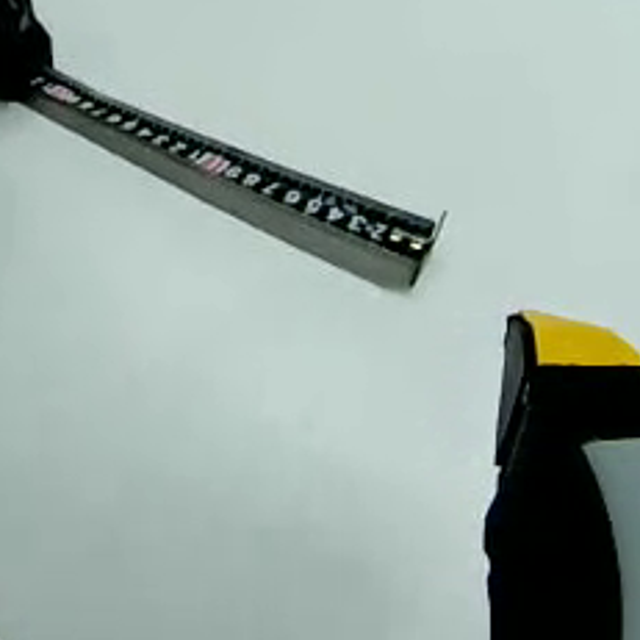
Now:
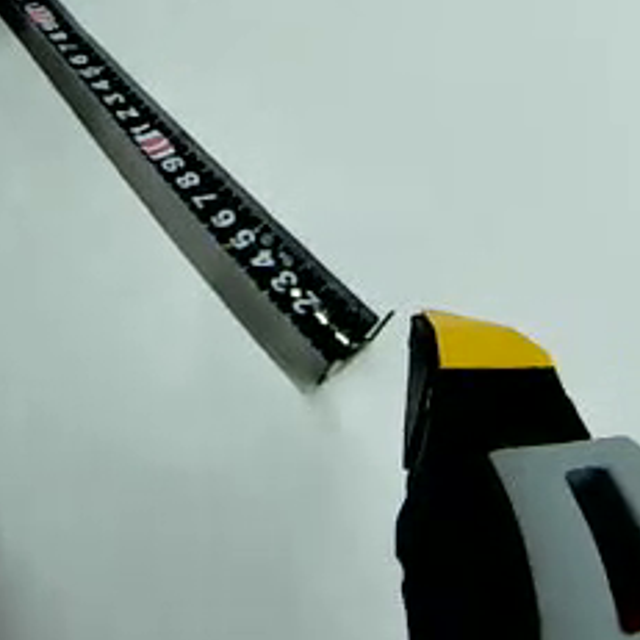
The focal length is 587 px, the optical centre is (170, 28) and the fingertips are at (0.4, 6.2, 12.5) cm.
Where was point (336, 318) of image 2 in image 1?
[406, 233]
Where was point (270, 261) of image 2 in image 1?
[340, 214]
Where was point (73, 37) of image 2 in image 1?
[98, 103]
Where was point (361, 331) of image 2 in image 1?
[426, 234]
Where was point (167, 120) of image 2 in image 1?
[210, 142]
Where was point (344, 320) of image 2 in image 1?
[412, 232]
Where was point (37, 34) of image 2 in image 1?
[63, 109]
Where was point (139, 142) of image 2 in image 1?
[199, 166]
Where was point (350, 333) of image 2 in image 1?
[419, 239]
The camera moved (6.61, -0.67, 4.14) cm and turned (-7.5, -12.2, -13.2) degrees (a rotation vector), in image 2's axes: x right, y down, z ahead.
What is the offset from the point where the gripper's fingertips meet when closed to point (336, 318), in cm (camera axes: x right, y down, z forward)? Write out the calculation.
Match in image 1: (406, 233)
Lens distortion: significant, but it mostly cancels in the depth
With the camera's turn undone = (406, 233) rotated by (7.5, 12.2, 13.2) degrees = (501, 233)
Shift in x = 501 − 336 = 165 px
Pixels from centre = 501 − 170 = 331 px
Depth = (focal length × move right − pixels from centre × move ahead) / shift = (587 × 6.61 − 331 × 4.14) / 165 = (3880.07 − 1370.34) / 165 = 2509.73 / 165 = 15.2 cm
Right of the camera ≈ 4.9 cm
Down from the camera ≈ 8.5 cm
From the fingertips = (right, down, depth) − fingertips = (4.9, 8.5, 15.2) − (0.4, 6.2, 12.5) = (4.5, 2.3, 2.7) cm
If I closed now, would that point be between the fingertips? no
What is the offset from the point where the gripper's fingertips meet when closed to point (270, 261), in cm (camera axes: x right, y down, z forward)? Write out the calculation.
Match in image 1: (340, 214)
Lens distortion: significant, but it mostly cancels in the depth
With the camera's turn undone = (340, 214) rotated by (7.5, 12.2, 13.2) degrees = (434, 194)
Shift in x = 434 − 270 = 164 px
Pixels from centre = 434 − 170 = 264 px
Depth = (focal length × move right − pixels from centre × move ahead) / shift = (587 × 6.61 − 264 × 4.14) / 164 = (3880.07 − 1092.96) / 164 = 2787.11 / 164 = 17.0 cm
Right of the camera ≈ 3.1 cm
Down from the camera ≈ 7.2 cm
From the fingertips = (right, down, depth) − fingertips = (3.1, 7.2, 17.0) − (0.4, 6.2, 12.5) = (2.7, 1.0, 4.5) cm
If I closed now, would that point be between the fingertips? no
